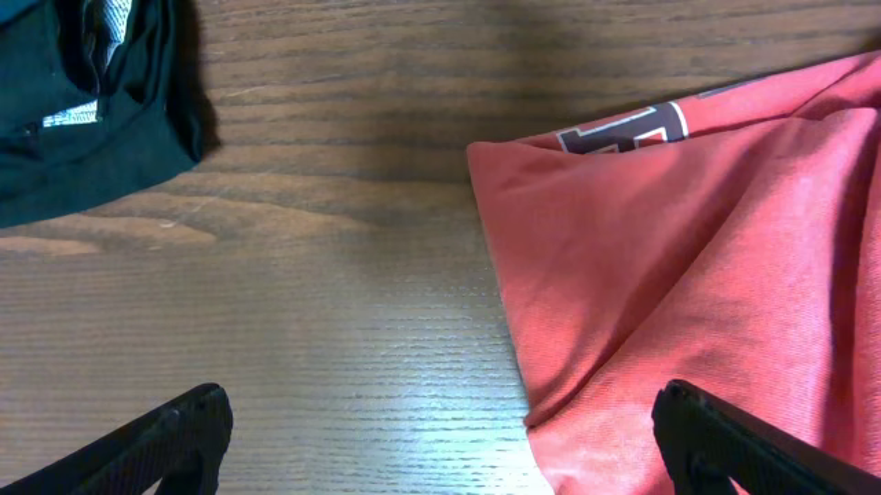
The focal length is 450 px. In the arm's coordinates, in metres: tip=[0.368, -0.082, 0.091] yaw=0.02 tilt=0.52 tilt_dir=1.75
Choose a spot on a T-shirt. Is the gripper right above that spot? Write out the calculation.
T-shirt: at (686, 248)
Where the gripper would land: (461, 339)
Error right in the picture ~ 0.094 m
Error up in the picture ~ 0.040 m
Picture right, in the arm's axes = (cos(yaw), sin(yaw)) = (cos(0.02), sin(0.02)) = (1.000, 0.020)
Picture up, in the arm's axes = (-sin(yaw), cos(yaw)) = (-0.020, 1.000)
Move = error right * picture right + error up * picture up = 0.094 * (1.000, 0.020) + 0.040 * (-0.020, 1.000) = (0.093, 0.042) m
Target = tip + move = (0.368, -0.082) + (0.093, 0.042) = (0.461, -0.040) m
Length of the move = sqrt(0.093**2 + 0.042**2) = 0.102 m
Lined up (within 0.02 m)? 0.102 >= 0.02, so no
